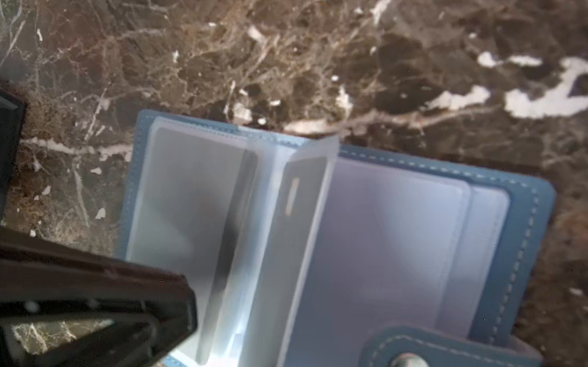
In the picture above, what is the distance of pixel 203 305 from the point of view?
142mm

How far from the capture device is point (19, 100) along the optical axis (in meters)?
0.22

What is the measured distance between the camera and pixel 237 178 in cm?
14.1

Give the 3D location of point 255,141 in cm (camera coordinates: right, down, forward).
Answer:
(-1.6, -1.4, 14.1)

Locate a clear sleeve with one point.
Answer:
[277,277]

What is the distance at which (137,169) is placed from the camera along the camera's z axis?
0.549ft

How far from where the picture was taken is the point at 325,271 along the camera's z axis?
126 mm

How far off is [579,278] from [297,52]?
0.358ft

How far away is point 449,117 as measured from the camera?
0.12 metres

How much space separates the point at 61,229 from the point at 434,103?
20.2cm

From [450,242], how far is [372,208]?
0.077ft

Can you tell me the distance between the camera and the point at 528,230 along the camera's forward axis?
0.11 m

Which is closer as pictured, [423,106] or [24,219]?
[423,106]

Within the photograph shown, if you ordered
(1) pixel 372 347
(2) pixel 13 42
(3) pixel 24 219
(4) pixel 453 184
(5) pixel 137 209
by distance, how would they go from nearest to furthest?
(1) pixel 372 347
(4) pixel 453 184
(5) pixel 137 209
(3) pixel 24 219
(2) pixel 13 42

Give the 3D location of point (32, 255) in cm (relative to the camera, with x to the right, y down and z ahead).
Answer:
(-7.7, 2.0, 9.3)

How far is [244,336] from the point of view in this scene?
5.38 inches

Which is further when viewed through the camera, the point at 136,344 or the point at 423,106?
the point at 423,106

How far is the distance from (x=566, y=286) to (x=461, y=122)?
0.05 meters
